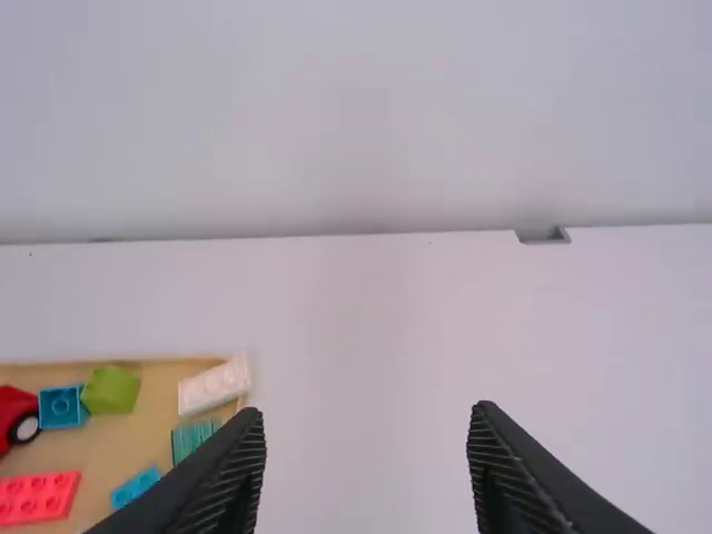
The spot at (678, 463) has a depth from the camera of 13.5 in.
The depth of the spot at (514, 369) is 16.0 in.
The spot at (146, 300) appears at a camera distance of 18.6 in.
The camera is separated from the spot at (110, 57) by 16.7 in.
The distance from the camera to the spot at (30, 168) is 19.6 in.
The z-distance from the camera to the spot at (33, 300) is 18.6 in.
The spot at (146, 300) and the spot at (110, 57) sit about 9.8 in from each other.
